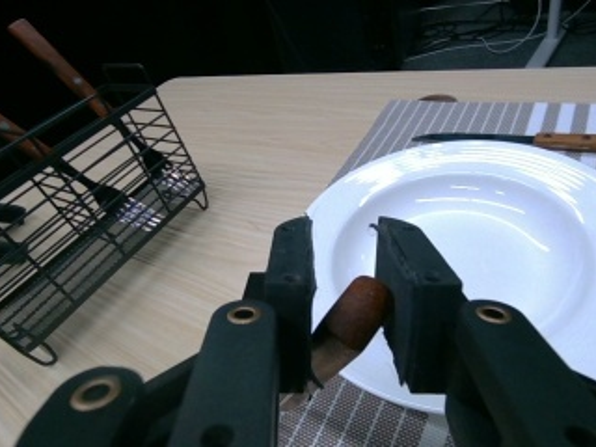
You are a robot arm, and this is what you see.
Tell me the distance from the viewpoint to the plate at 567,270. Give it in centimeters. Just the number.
23.1
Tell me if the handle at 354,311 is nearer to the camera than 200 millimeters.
yes
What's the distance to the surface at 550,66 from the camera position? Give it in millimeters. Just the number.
1602
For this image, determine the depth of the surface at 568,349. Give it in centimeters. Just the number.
18.7
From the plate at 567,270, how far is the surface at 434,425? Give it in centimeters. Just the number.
11.8
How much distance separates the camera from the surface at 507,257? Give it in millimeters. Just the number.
260
